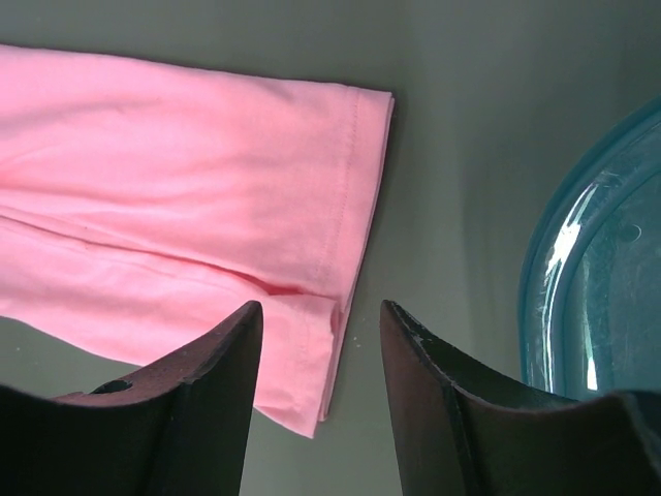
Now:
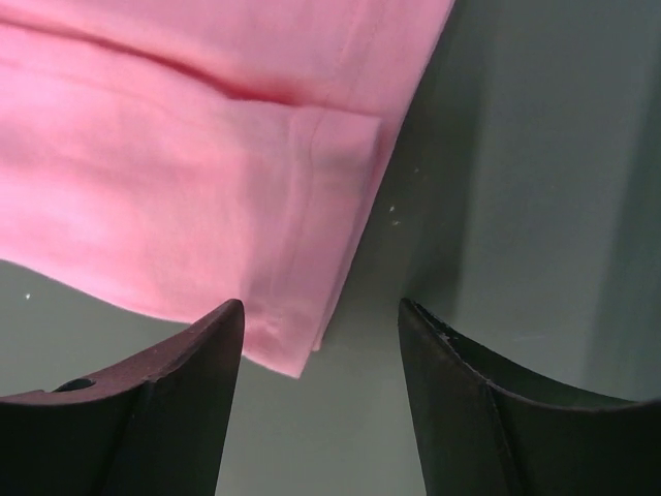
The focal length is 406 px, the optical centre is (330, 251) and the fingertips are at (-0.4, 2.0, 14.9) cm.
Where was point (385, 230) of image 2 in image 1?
[354, 350]
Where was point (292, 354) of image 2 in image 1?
[306, 422]
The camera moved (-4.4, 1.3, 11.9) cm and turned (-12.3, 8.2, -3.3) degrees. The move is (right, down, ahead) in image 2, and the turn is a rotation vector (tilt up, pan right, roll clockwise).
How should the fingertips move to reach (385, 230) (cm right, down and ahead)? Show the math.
Same point in image 1: (354, 350)
Lens distortion: small
Corrected for the turn = (354, 350) rotated by (12.3, -8.2, 3.3) degrees = (293, 261)
Shift in x = 293 - 385 = -92 px
Pixels from centre = 293 - 330 = -37 px
Depth = (focal length · move right - pixels from centre · move ahead) / shift = (406 · (-4.4) - (-37) · 11.9) / (-92) = (-1786.4 - (-440.3)) / (-92) = -1346.1 / (-92) = 14.6 cm
Right of the camera = (x - centre x) · depth / focal length = (385 - 330) · 14.6 / 406 = 2.0 cm
Down from the camera = (y - centre y) · depth / focal length = (230 - 251) · 14.6 / 406 = -0.8 cm
Offset = (right, down, depth) - fingertips = (2.0, -0.8, 14.6) - (-0.4, 2.0, 14.9) = (2.4, -2.8, -0.3) cm
Between the fingers? no
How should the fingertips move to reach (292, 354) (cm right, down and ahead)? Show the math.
Same point in image 1: (306, 422)
Lens distortion: small
Corrected for the turn = (306, 422) rotated by (12.3, -8.2, 3.3) degrees = (243, 326)
Shift in x = 243 - 292 = -49 px
Pixels from centre = 243 - 330 = -87 px
Depth = (focal length · move right - pixels from centre · move ahead) / shift = (406 · (-4.4) - (-87) · 11.9) / (-49) = (-1786.4 - (-1035.3)) / (-49) = -751.1 / (-49) = 15.3 cm
Right of the camera = (x - centre x) · depth / focal length = (292 - 330) · 15.3 / 406 = -1.4 cm
Down from the camera = (y - centre y) · depth / focal length = (354 - 251) · 15.3 / 406 = 3.9 cm
Offset = (right, down, depth) - fingertips = (-1.4, 3.9, 15.3) - (-0.4, 2.0, 14.9) = (-1.0, 1.9, 0.4) cm
Between the fingers? maybe
